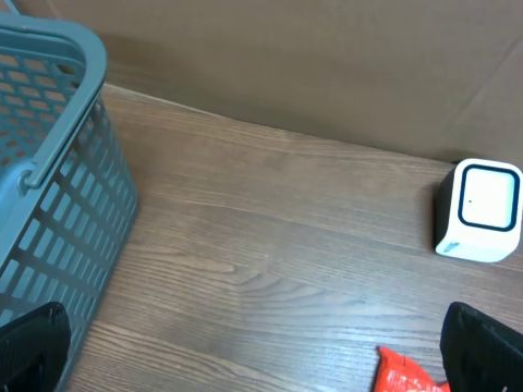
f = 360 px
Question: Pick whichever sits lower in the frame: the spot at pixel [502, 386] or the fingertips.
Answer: the spot at pixel [502, 386]

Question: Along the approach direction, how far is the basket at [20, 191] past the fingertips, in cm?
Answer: 18.3

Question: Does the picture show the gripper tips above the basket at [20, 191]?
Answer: no

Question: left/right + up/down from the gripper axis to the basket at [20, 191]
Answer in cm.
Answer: left 18.4; down 4.7

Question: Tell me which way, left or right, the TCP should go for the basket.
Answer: left

